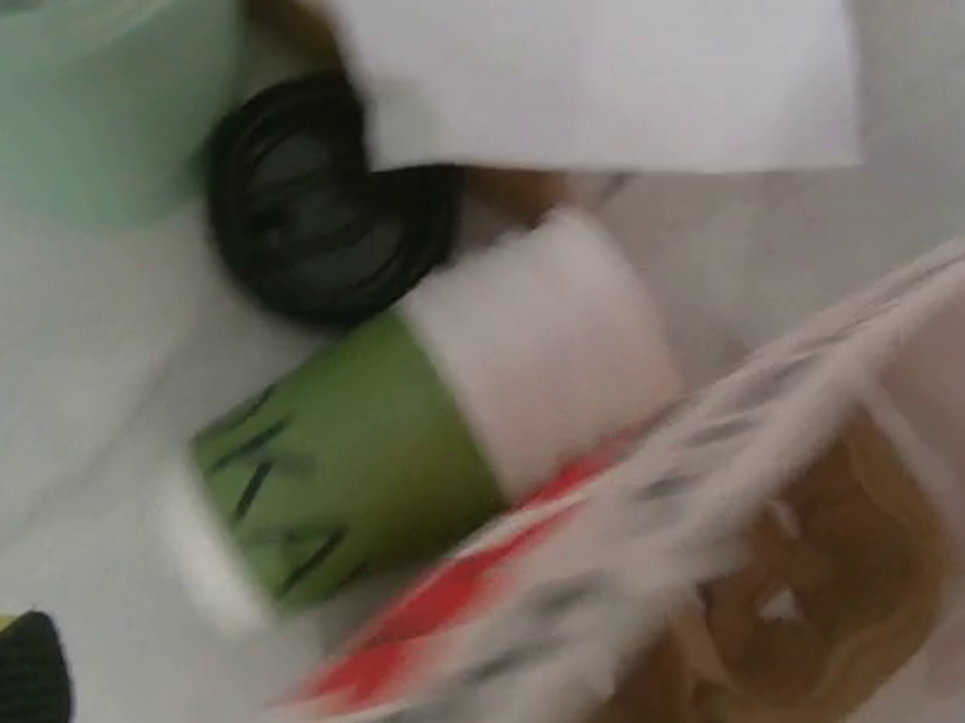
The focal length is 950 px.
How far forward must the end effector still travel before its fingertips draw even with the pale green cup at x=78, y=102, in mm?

182mm.

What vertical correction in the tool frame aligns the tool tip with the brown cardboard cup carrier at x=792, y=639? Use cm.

Down by 21.0cm.

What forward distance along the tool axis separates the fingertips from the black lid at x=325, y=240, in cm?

25.5cm.

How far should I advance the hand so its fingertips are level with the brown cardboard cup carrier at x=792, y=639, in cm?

21.2cm.

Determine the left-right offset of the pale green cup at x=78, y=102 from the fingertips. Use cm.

Left by 11.7cm.

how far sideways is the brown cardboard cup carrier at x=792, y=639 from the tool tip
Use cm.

Right by 10.8cm.

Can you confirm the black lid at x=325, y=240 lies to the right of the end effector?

No.

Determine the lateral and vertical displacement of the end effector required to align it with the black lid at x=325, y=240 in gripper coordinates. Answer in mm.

Left by 71mm, then down by 57mm.

